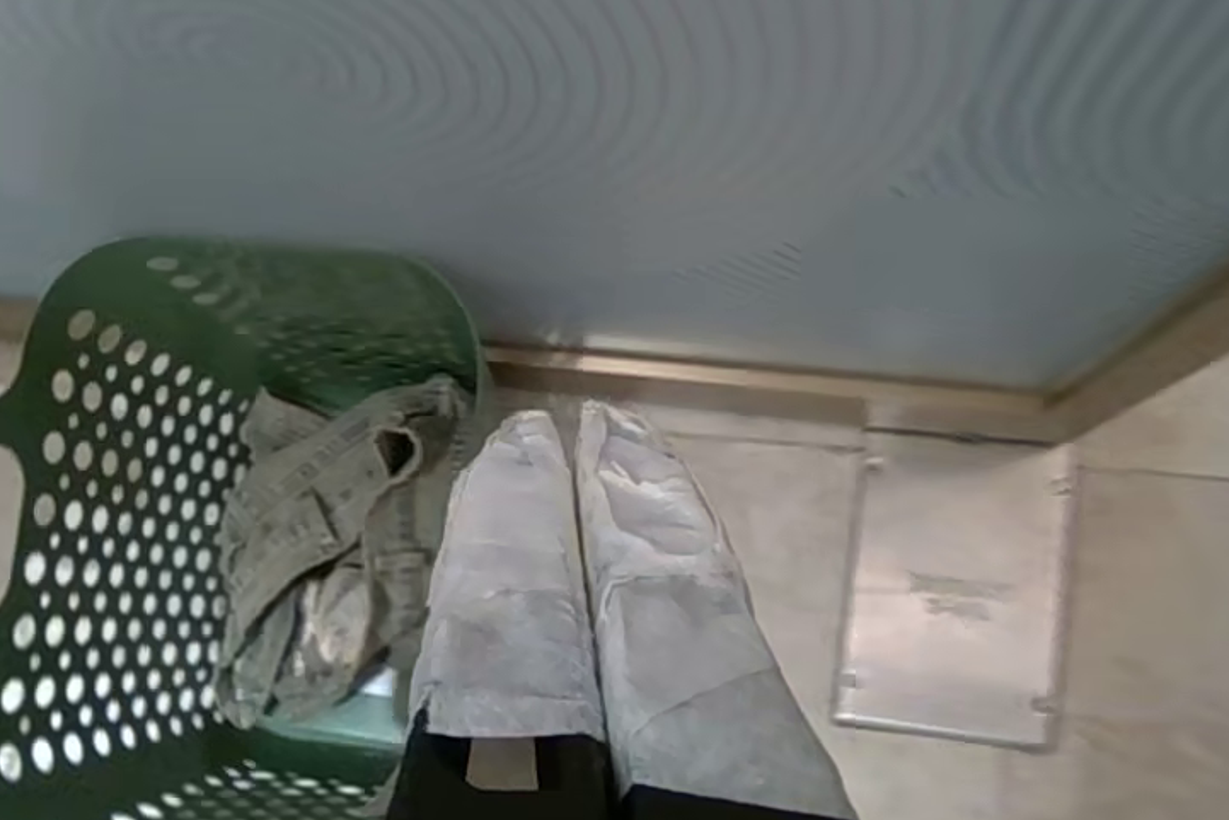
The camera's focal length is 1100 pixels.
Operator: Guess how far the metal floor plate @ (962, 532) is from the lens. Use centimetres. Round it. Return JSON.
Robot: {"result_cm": 82}
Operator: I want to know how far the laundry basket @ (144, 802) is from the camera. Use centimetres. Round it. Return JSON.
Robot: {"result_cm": 75}
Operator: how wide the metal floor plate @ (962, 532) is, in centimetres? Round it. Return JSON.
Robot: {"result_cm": 16}
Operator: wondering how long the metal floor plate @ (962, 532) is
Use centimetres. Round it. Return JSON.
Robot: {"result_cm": 22}
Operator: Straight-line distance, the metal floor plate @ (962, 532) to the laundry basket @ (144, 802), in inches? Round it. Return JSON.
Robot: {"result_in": 25}
